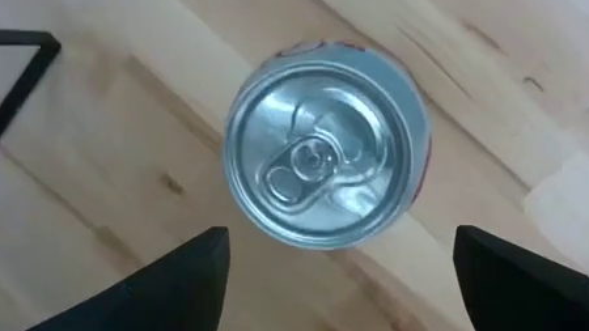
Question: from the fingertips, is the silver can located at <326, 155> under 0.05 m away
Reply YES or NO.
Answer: YES

